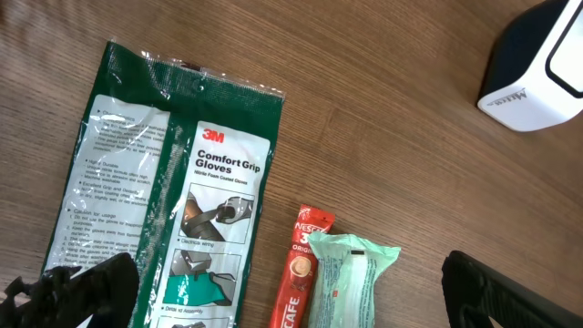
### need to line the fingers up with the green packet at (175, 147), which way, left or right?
Left

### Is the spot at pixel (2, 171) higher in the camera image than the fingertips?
Yes

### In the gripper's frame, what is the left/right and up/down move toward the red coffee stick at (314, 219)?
1.9 centimetres right, 8.0 centimetres down

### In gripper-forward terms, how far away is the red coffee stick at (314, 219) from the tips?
Roughly 13.5 centimetres

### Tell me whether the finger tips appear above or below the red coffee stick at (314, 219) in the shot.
Below

